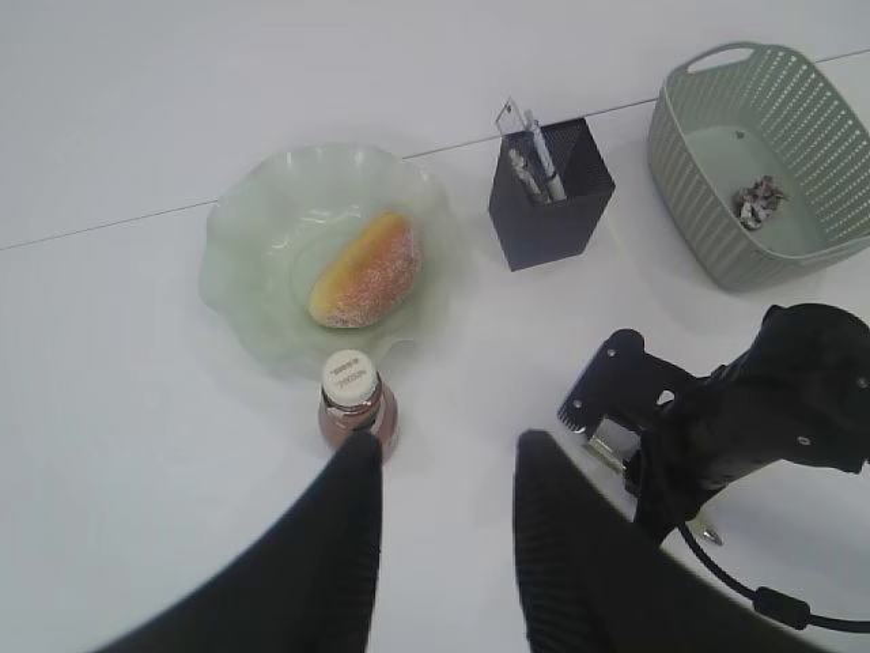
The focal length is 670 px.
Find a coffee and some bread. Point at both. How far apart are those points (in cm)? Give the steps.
Coffee: pixel (356, 410), depth ≈ 40.5 cm
Bread: pixel (364, 267), depth ≈ 54.0 cm
Difference in the image plane ≈ 9.4 cm
Depth difference = 54.0 − 40.5 = 13.5 cm
Distance = √(difference in the image plane² + depth difference²) = √(9.4² + 13.5²) = 16.5 cm
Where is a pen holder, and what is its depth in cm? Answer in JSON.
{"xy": [549, 210], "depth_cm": 52.2}
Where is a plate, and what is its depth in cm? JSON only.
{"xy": [246, 245], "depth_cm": 58.1}
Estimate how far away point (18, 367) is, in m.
0.559
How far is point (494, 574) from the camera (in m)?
0.502
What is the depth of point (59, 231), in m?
0.614
